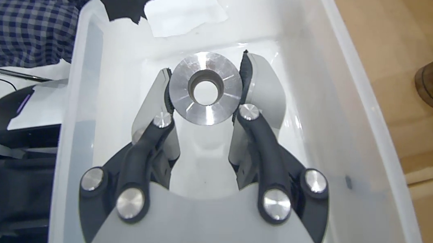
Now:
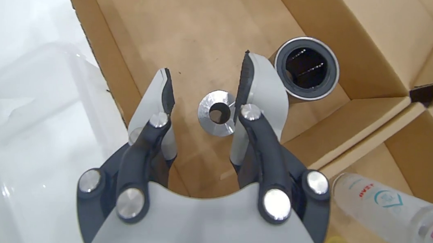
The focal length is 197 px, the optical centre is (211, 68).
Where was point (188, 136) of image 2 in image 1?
hidden
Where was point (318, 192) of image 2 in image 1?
on the gripper
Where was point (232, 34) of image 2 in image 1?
[395, 30]
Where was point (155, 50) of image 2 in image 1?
hidden
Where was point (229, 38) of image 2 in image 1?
[392, 33]
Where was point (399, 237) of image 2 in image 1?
out of view
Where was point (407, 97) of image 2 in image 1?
out of view
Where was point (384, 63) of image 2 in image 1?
out of view
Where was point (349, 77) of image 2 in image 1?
out of view
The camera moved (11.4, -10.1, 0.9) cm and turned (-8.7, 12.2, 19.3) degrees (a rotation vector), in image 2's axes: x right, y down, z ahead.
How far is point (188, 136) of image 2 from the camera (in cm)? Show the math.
Match in image 1: hidden, so can't triangulate
Estimated depth ≈ 20.7 cm
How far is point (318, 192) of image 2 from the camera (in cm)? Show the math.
Match in image 1: it moves with the camera, so can't triangulate
Estimated depth ≈ 6.5 cm
